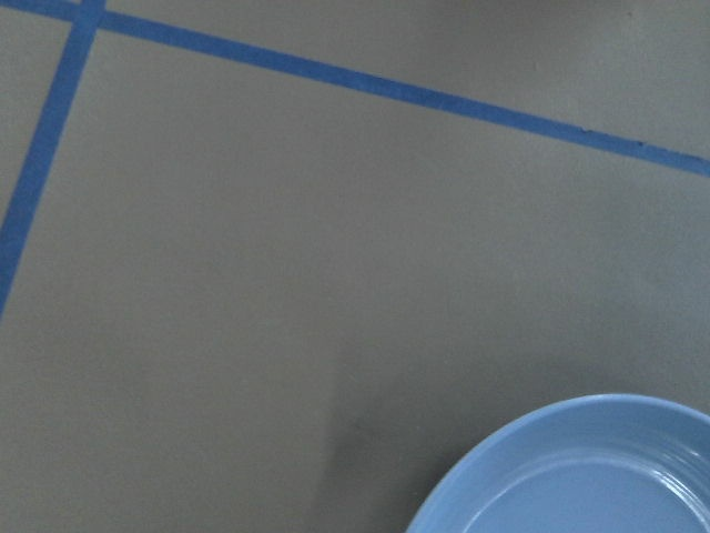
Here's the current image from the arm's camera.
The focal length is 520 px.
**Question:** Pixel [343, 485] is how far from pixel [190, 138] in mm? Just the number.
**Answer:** 153

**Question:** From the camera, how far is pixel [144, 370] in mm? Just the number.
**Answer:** 193

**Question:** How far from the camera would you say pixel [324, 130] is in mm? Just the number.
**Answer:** 228

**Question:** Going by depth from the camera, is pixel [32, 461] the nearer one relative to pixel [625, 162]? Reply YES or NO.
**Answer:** YES

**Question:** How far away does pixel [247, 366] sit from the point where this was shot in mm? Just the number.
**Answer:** 201

